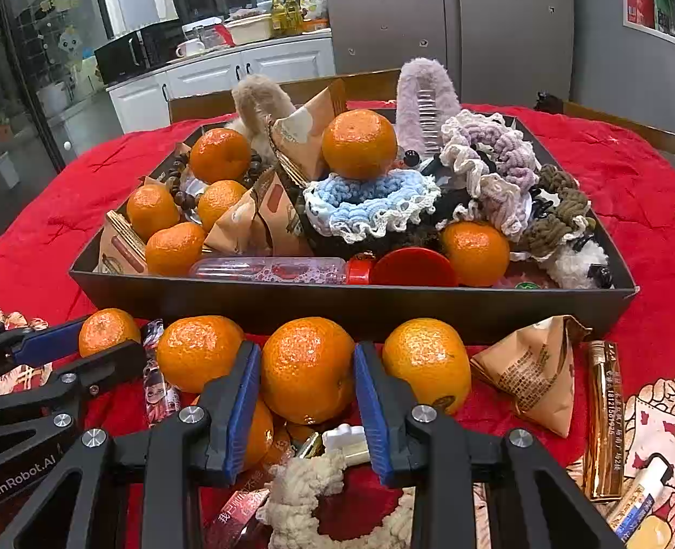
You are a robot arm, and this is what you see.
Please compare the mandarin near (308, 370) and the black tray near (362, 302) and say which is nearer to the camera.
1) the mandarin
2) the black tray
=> 1
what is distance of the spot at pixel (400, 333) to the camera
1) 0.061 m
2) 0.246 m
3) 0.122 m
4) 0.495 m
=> 3
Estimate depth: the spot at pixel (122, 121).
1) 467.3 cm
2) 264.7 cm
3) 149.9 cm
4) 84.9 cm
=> 3
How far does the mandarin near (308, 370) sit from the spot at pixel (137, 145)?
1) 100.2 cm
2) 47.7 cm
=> 2
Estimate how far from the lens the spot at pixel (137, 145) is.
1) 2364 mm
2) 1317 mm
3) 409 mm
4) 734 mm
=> 3
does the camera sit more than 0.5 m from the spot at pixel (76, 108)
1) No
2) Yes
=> 2
